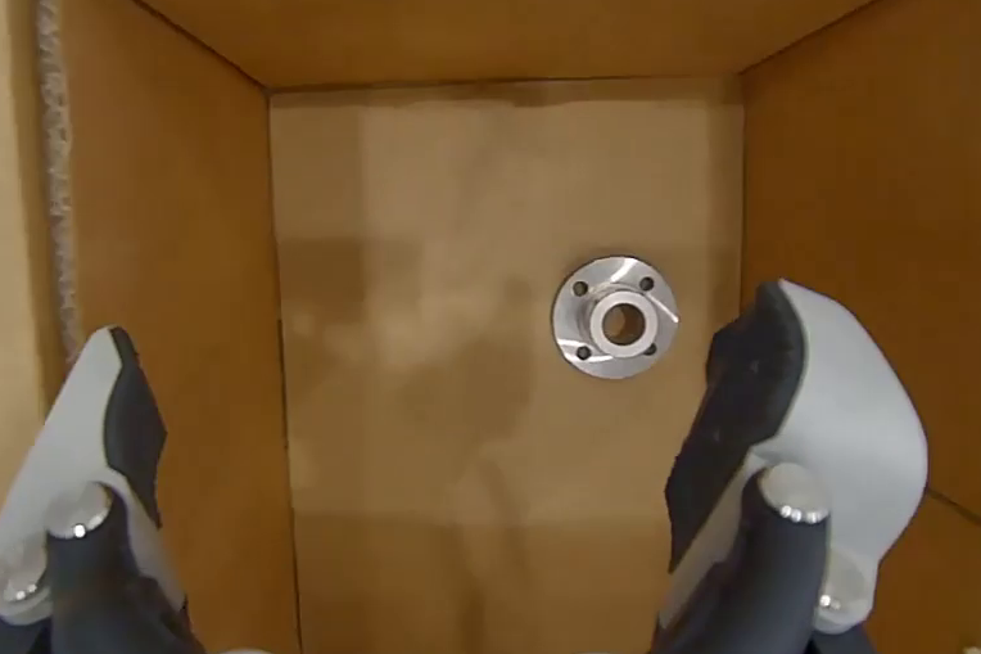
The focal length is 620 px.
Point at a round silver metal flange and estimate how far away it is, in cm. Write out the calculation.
Pixel: (616, 306)
Edge pixels: (562, 352), (665, 283)
Apparent span = sqrt((665 - 562)**2 + (352 - 283)**2) = 124 px
True span ~ 5.6 cm
Depth = focal length * true span / apparent span = 620 * 5.6 / 124 = 28.0 cm
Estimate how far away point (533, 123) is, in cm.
27.6
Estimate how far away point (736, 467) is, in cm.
8.2
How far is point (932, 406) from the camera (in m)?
0.163
